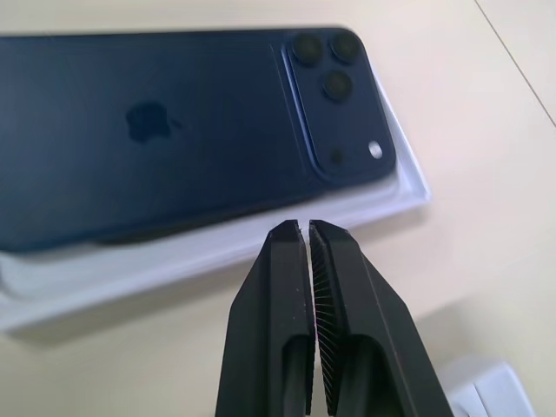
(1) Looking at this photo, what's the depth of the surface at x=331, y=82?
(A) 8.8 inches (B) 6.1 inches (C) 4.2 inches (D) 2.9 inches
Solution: (B)
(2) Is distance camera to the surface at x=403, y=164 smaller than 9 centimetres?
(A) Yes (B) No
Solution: (B)
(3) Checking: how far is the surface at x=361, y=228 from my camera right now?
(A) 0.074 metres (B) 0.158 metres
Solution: (B)
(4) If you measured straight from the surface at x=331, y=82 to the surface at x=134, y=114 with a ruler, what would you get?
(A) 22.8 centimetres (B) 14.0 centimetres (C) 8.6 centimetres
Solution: (C)
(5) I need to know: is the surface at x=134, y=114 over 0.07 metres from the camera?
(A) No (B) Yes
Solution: (B)
